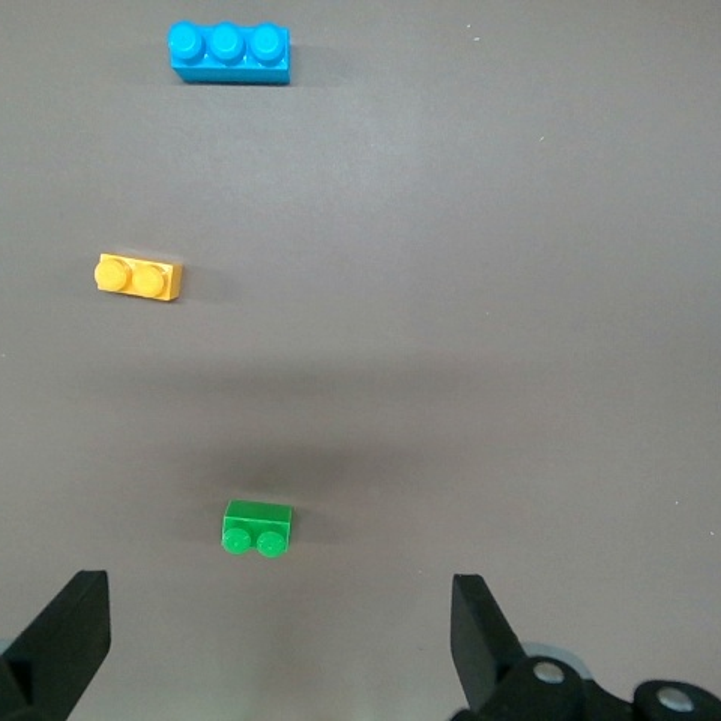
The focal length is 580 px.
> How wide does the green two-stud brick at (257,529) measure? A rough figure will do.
A grasp on the green two-stud brick at (257,529) requires a jaw opening of about 5 centimeters.
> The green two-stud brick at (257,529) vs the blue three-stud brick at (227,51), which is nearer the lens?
Between the green two-stud brick at (257,529) and the blue three-stud brick at (227,51), the one more in the foreground is the blue three-stud brick.
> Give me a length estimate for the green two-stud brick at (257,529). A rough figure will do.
The object referred to as the green two-stud brick at (257,529) is roughly 6 centimeters long.
